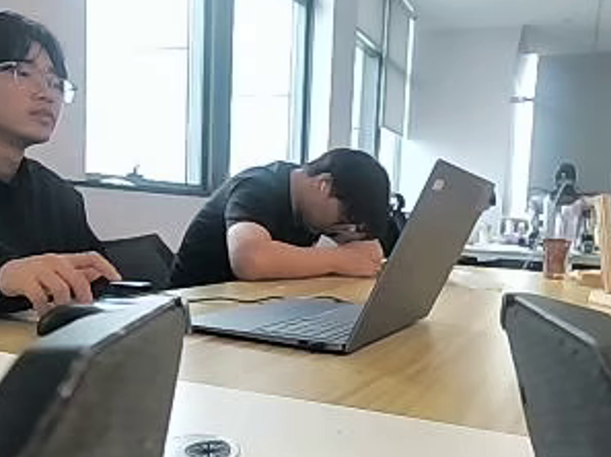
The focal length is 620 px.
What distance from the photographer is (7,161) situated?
3.688 feet

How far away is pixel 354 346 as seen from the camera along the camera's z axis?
2.305ft

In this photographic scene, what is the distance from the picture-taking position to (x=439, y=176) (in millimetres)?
787

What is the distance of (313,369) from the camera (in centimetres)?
61.9

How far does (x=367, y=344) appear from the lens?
74.8 centimetres
